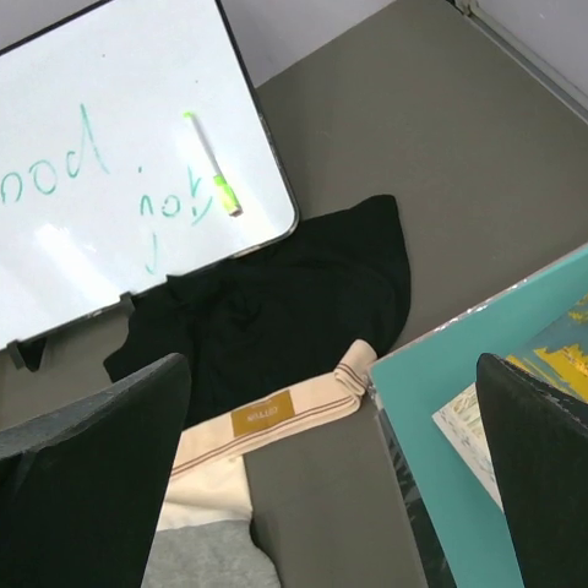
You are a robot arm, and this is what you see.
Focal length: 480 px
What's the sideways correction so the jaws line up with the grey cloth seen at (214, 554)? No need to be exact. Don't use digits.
left: ten centimetres
